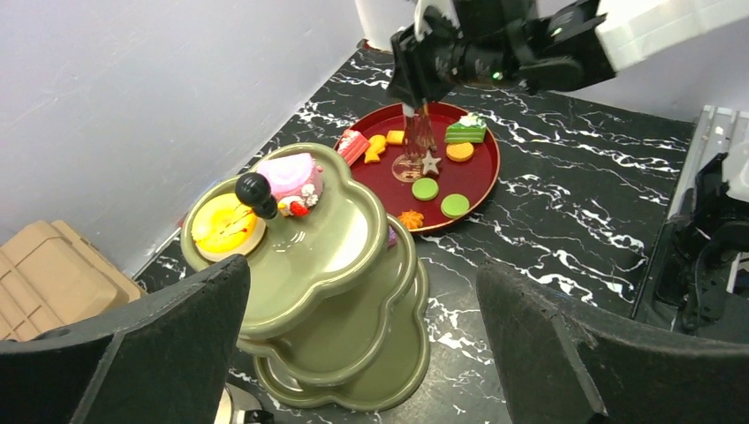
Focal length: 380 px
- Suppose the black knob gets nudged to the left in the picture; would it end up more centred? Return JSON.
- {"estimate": "no"}
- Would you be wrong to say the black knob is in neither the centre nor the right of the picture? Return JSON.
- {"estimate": "no"}
